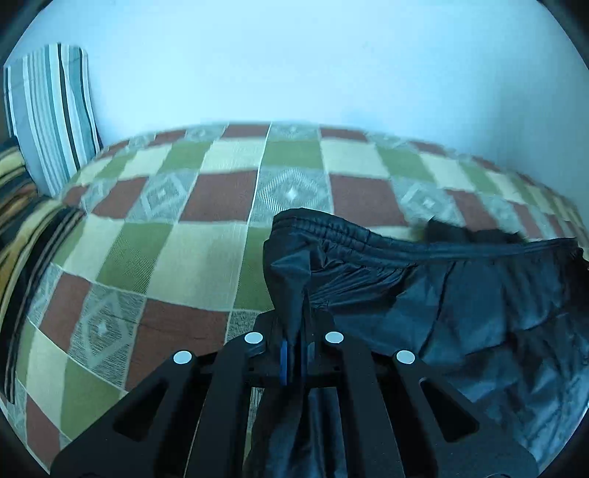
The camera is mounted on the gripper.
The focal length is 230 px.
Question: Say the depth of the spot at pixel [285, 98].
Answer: approximately 37.7 centimetres

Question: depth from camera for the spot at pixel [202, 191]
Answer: approximately 27.1 centimetres

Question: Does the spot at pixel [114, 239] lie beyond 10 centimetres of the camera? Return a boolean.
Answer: true

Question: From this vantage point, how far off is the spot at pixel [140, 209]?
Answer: approximately 25.6 centimetres

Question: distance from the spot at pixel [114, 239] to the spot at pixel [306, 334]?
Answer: approximately 27.7 centimetres

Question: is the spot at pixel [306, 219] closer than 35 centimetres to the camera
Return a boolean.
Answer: true

